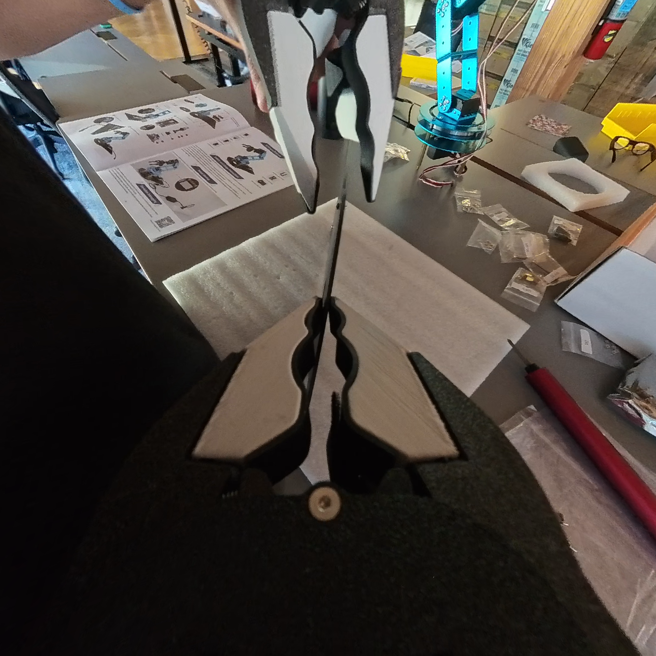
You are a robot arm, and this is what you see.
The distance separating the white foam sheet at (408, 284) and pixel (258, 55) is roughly 25 centimetres.
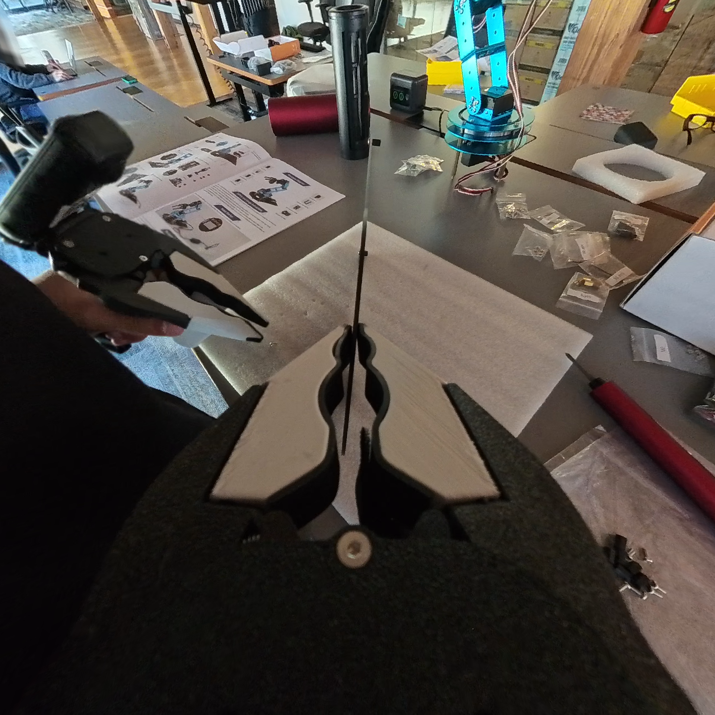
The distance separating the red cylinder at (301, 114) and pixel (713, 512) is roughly 78 centimetres.
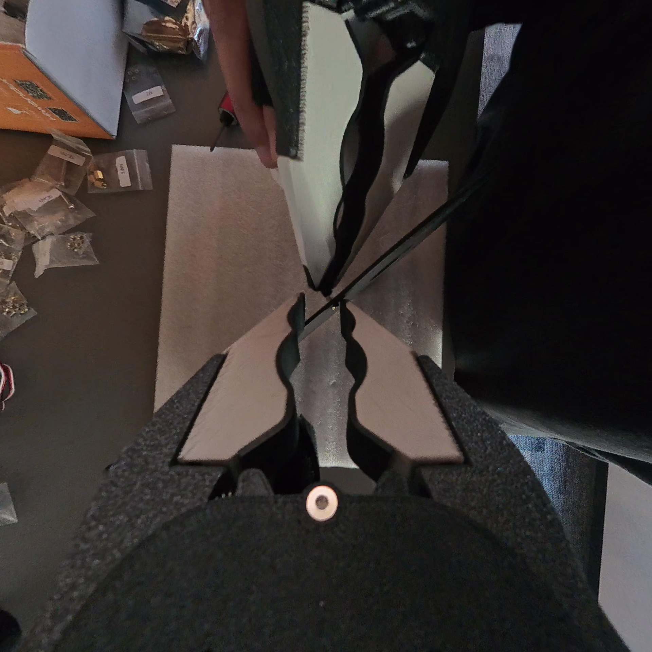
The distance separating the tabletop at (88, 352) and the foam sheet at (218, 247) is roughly 17 centimetres.
